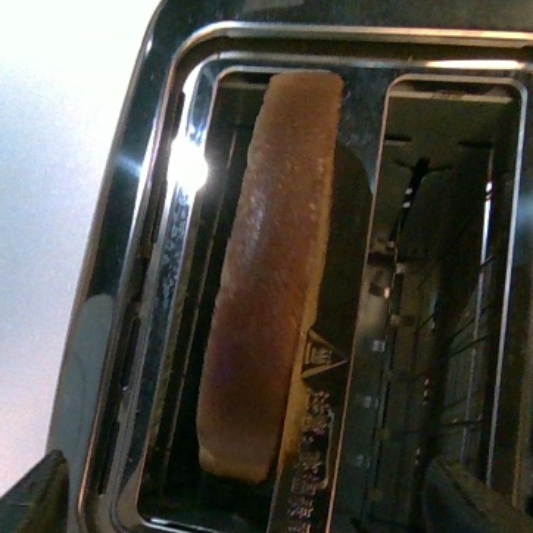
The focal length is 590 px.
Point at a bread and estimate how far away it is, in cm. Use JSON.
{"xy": [274, 259], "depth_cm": 14.1}
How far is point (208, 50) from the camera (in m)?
0.20
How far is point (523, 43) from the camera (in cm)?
17.3
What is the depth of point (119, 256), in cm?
19.9
